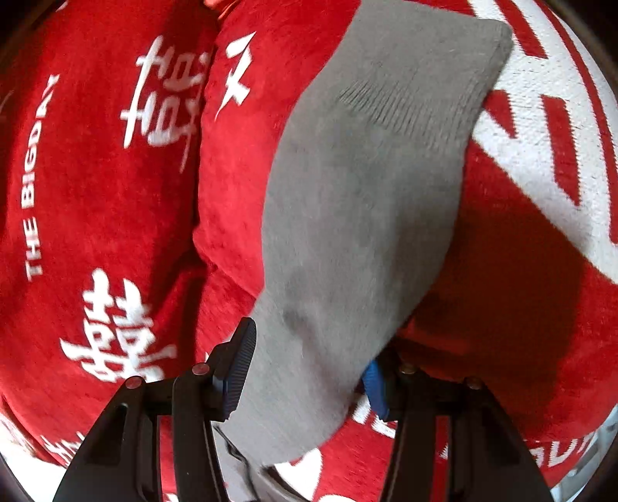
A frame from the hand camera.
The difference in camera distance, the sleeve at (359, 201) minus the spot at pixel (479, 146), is 0.038 meters.
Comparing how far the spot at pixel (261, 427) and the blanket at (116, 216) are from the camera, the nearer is the spot at pixel (261, 427).
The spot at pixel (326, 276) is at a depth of 0.127 meters.
